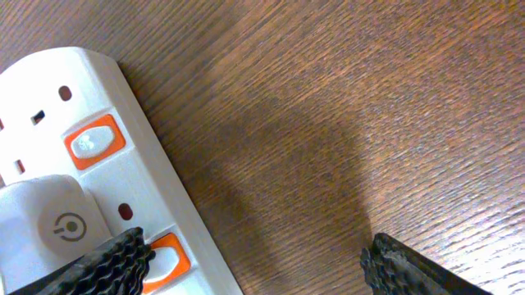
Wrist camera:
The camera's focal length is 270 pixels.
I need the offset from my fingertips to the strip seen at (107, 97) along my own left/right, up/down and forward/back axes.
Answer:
The hand-frame displacement from the fingertips to the strip seen at (107, 97) is 62 millimetres to the left, 44 millimetres up and 35 millimetres forward.
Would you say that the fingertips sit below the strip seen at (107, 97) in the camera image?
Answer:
Yes.
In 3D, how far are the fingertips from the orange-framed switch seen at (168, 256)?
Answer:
The straight-line distance between the gripper tips and the orange-framed switch seen at (168, 256) is 36 millimetres.
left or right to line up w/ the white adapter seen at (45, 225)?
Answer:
Aligning the TCP with the white adapter seen at (45, 225) requires a shift to the left.
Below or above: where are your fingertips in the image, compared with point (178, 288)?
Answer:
In the image, the fingertips are above point (178, 288).
